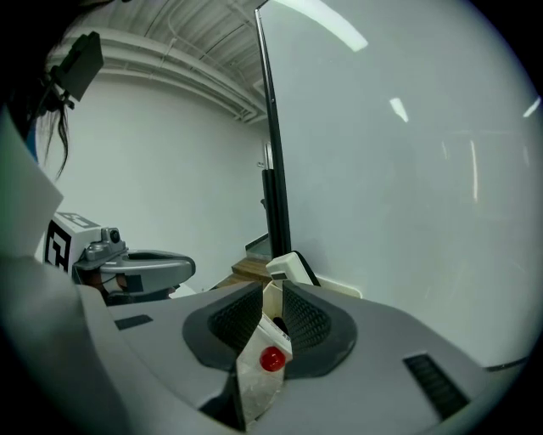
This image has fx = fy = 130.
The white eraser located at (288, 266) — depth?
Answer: approximately 14.3 cm
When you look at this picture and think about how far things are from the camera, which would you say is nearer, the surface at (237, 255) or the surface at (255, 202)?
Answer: the surface at (237, 255)
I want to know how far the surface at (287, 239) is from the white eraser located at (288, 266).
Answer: approximately 6.5 cm
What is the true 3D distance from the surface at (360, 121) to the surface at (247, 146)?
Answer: approximately 240.6 cm
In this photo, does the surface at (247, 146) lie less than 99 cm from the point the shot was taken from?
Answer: no
